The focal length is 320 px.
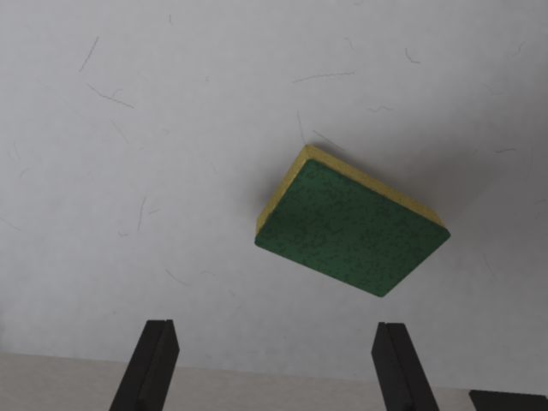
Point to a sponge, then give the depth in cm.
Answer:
(347,224), 18.3 cm

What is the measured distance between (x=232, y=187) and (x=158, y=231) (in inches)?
2.52

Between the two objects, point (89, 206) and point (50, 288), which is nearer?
point (89, 206)

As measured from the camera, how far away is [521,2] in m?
0.144

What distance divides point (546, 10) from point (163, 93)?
0.185 metres

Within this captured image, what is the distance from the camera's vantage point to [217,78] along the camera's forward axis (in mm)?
164

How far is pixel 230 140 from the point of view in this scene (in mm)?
183

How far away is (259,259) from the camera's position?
0.234m

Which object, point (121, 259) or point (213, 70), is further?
point (121, 259)

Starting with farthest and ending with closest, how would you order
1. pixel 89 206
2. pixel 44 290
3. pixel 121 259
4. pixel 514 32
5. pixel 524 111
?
pixel 44 290 → pixel 121 259 → pixel 89 206 → pixel 524 111 → pixel 514 32

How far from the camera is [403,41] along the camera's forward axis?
6.04 inches

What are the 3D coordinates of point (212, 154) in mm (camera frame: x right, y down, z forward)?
(-36, -30, 188)

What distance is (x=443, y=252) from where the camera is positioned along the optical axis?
228 millimetres

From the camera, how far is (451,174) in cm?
19.3

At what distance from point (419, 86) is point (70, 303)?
298 mm

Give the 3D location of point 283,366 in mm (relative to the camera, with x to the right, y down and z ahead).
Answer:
(10, 156, 313)

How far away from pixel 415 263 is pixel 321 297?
8.5 cm

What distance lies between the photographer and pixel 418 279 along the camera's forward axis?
9.59 inches
